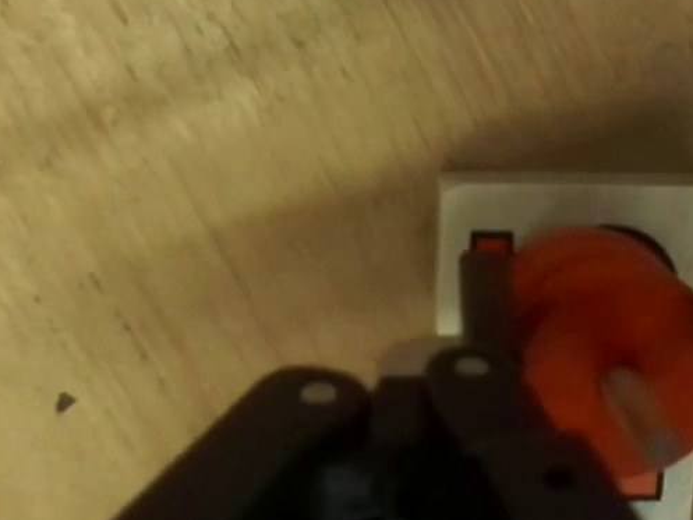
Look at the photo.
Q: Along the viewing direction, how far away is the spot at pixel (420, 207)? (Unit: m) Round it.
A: 0.20 meters
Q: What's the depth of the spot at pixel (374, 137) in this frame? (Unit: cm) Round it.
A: 20 centimeters
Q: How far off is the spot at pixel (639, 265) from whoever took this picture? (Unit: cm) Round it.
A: 17 centimeters
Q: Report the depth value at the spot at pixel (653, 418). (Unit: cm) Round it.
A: 16 centimeters
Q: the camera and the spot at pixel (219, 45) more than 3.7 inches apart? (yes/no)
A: yes
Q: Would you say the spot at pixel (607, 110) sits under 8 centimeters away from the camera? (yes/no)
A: no
